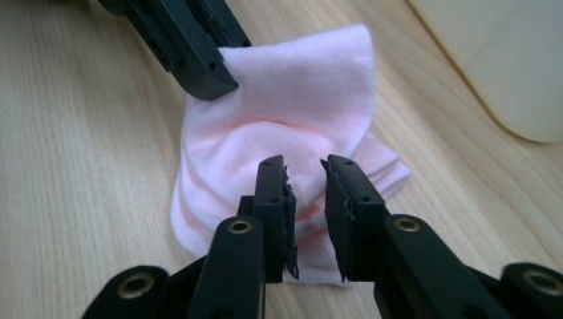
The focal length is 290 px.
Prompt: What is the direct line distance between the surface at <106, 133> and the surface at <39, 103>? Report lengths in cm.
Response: About 3.9 cm

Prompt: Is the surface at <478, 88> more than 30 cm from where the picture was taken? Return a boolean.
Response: False

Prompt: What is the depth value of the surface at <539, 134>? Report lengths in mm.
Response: About 147 mm

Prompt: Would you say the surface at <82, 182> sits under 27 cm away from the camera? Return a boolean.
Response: True

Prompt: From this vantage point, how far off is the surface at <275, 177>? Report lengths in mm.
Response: About 77 mm

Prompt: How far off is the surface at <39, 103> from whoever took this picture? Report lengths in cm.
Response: About 13.9 cm

